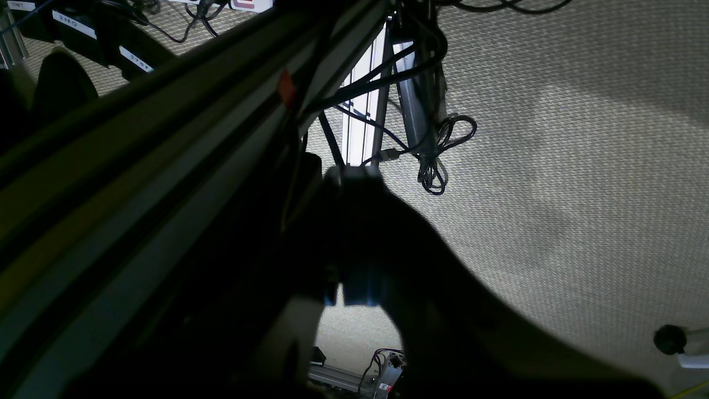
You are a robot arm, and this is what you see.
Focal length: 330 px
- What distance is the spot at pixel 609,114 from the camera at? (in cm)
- 53.4 cm.
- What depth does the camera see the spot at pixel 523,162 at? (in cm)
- 62.4 cm.
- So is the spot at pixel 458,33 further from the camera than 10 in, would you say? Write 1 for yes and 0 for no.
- 1
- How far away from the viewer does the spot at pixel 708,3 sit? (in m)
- 0.420 m.
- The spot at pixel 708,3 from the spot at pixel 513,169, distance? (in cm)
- 33.7 cm.
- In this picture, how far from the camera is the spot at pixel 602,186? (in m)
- 0.616 m.
